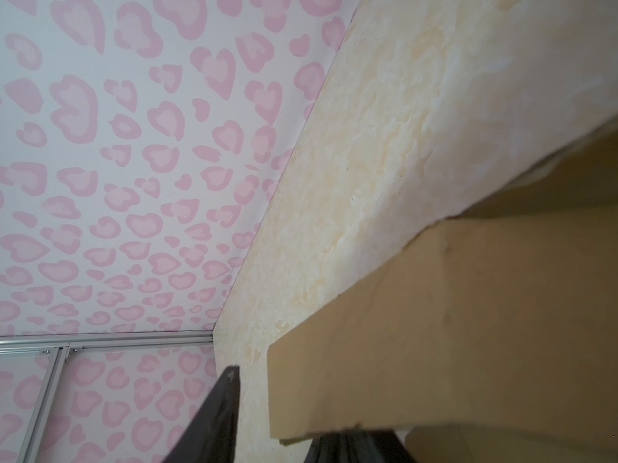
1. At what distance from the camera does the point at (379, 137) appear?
Roughly 344 millimeters.
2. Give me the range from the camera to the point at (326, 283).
It's roughly 390 millimeters from the lens.
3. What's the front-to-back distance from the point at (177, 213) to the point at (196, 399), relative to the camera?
Looks like 170 millimeters.
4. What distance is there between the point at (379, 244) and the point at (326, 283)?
Close to 107 millimeters.
